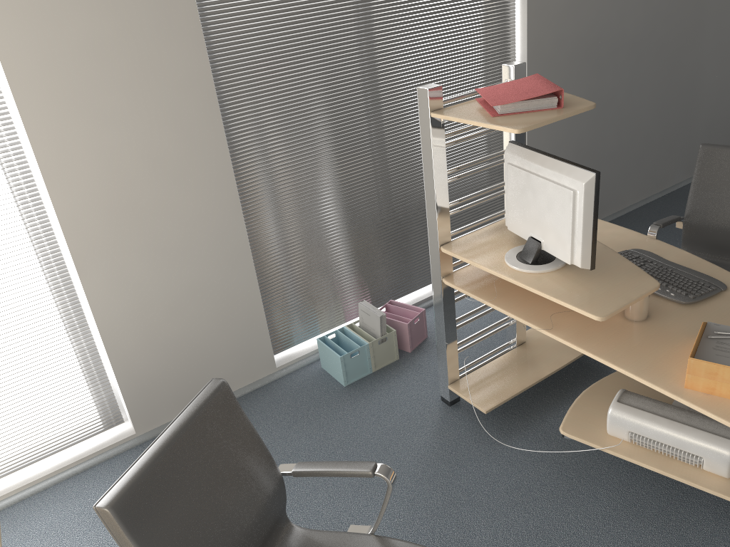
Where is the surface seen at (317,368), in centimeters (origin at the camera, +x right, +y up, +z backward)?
(-27, -54, -358)

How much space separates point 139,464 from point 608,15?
159 inches

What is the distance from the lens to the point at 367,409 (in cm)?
321

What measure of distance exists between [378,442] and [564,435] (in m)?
0.88

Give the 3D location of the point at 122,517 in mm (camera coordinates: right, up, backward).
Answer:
(-544, -547, -1417)

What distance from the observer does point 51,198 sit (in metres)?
2.61

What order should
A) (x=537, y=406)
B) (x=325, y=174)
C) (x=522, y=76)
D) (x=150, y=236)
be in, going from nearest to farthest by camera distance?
(x=522, y=76)
(x=150, y=236)
(x=537, y=406)
(x=325, y=174)

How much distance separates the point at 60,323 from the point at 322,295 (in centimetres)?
138

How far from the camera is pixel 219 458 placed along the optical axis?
1.70 metres

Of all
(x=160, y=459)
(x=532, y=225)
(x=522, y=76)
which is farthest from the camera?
(x=522, y=76)

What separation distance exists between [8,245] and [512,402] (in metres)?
2.39

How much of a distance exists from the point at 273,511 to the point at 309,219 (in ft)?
6.13

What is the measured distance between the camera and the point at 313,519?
2626 millimetres

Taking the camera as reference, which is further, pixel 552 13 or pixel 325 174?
pixel 552 13

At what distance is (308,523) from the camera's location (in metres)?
2.61

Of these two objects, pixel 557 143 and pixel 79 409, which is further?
pixel 557 143

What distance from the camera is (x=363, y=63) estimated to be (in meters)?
3.31

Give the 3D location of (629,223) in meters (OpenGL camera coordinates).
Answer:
(2.01, 0.38, -4.79)

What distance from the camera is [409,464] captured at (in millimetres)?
2839

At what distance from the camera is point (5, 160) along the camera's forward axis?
253cm

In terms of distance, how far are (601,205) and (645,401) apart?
2.70 metres

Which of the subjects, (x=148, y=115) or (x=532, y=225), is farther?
(x=148, y=115)

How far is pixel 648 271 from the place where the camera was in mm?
2611
